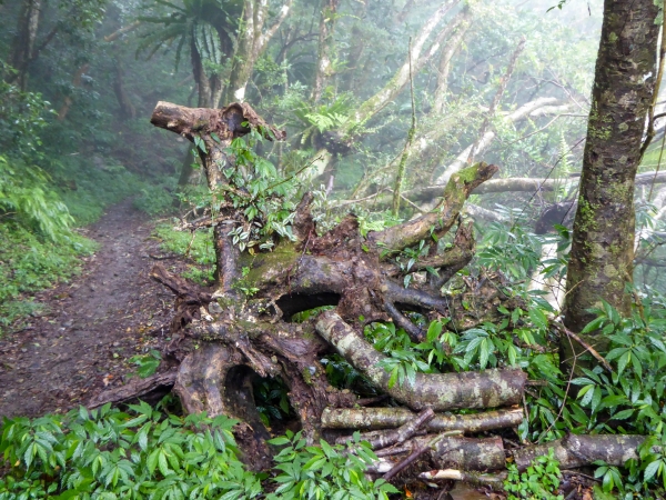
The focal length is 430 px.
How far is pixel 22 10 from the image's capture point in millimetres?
11242

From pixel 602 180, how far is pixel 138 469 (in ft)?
12.5

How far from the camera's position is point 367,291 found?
4.07 meters

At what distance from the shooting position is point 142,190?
44.7 ft

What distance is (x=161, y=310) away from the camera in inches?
263

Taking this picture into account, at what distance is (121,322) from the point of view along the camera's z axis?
6328 mm

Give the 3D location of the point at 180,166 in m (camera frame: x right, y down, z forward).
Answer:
(-6.02, -3.31, 17.12)

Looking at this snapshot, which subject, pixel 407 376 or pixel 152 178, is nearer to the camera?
pixel 407 376

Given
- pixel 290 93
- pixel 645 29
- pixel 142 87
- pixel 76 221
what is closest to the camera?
pixel 645 29

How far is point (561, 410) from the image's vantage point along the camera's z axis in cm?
329

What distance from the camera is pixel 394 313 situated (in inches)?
161

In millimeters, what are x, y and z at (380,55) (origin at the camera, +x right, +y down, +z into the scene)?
(2003, -8272, 18438)

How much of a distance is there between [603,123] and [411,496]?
298cm

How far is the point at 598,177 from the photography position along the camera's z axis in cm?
326

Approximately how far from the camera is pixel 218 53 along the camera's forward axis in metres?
11.8

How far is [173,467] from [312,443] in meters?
1.04

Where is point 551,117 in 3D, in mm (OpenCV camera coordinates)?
(8547, -5198, 17016)

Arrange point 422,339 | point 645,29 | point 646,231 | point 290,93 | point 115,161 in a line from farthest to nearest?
point 115,161
point 290,93
point 646,231
point 422,339
point 645,29

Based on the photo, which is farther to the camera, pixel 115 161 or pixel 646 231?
pixel 115 161

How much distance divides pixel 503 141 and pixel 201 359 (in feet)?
39.9

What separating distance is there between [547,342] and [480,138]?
9.81 metres

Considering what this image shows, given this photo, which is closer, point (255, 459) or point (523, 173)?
point (255, 459)

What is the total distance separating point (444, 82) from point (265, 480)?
1411cm
